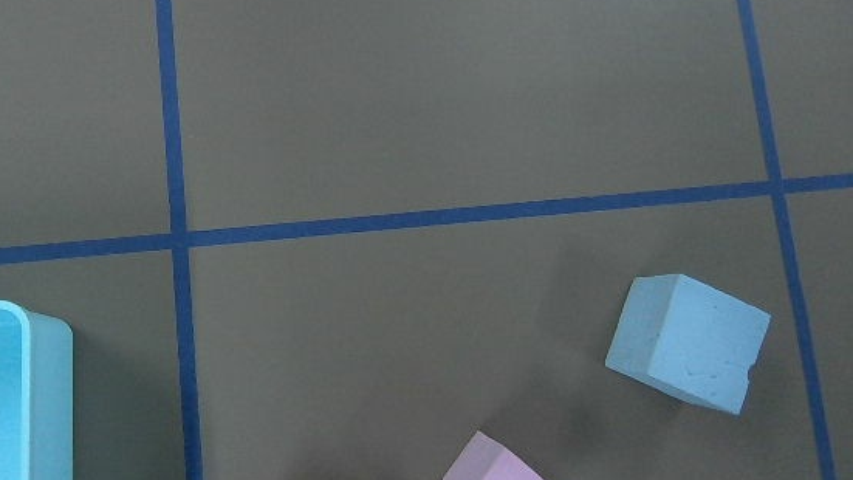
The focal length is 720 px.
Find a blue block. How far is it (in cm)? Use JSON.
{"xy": [689, 339], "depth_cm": 41.5}
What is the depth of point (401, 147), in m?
0.48
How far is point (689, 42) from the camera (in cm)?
51.0
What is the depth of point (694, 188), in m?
0.49
